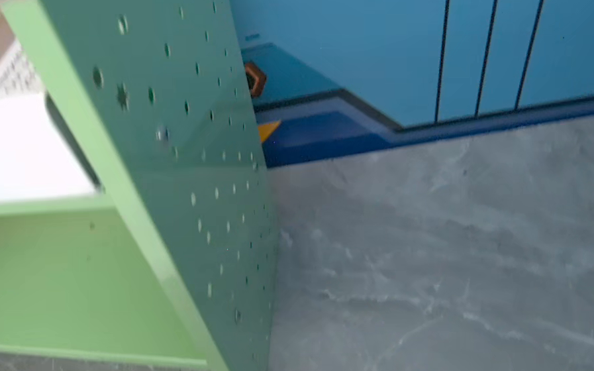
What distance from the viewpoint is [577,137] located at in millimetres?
517

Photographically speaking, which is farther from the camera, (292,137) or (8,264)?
(292,137)

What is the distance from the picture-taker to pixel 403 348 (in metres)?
0.393

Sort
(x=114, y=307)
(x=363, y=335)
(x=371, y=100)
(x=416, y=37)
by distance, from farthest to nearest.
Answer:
(x=371, y=100) > (x=416, y=37) > (x=363, y=335) > (x=114, y=307)

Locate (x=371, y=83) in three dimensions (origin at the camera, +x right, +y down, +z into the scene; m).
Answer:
(0.067, -0.096, 0.498)

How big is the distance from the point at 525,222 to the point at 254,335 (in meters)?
0.266

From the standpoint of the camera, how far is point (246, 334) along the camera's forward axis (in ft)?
1.026

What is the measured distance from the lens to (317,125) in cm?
52.5

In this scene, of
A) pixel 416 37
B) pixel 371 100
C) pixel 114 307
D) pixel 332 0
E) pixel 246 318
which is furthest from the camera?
pixel 371 100

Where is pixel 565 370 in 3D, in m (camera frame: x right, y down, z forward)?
(0.183, 0.126, 0.376)

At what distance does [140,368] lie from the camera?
0.397 metres

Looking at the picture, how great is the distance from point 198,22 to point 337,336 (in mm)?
277

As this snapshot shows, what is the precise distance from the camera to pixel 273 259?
1.446ft

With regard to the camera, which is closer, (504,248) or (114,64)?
(114,64)

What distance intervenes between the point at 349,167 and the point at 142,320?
12.09 inches

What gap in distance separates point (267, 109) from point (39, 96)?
390 mm

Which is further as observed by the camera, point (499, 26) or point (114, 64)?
point (499, 26)

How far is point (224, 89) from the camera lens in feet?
0.944

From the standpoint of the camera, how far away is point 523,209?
469mm

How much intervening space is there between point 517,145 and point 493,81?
0.065m

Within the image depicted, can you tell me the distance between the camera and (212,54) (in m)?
0.265

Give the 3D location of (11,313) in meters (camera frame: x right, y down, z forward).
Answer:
(-0.221, 0.094, 0.301)
